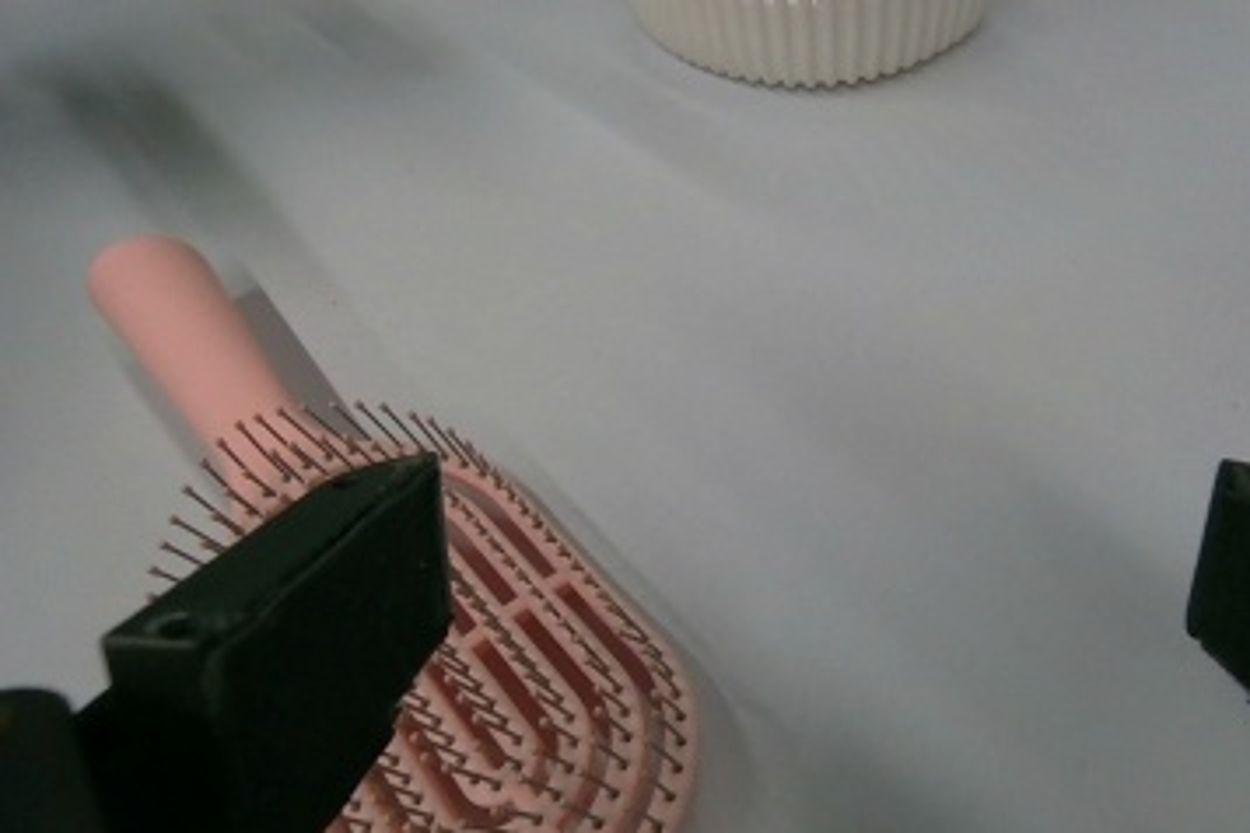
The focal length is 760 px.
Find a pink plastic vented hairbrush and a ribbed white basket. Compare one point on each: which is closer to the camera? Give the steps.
Pink plastic vented hairbrush: at (544, 743), depth ≈ 13.5 cm
Ribbed white basket: at (775, 43), depth ≈ 24.9 cm
Comparison: 13.5 < 24.9
Closer: pink plastic vented hairbrush
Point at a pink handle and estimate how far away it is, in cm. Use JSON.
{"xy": [162, 302], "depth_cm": 19.7}
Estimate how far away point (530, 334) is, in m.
0.213
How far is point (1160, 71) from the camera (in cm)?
25.1
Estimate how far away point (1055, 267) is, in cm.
20.6
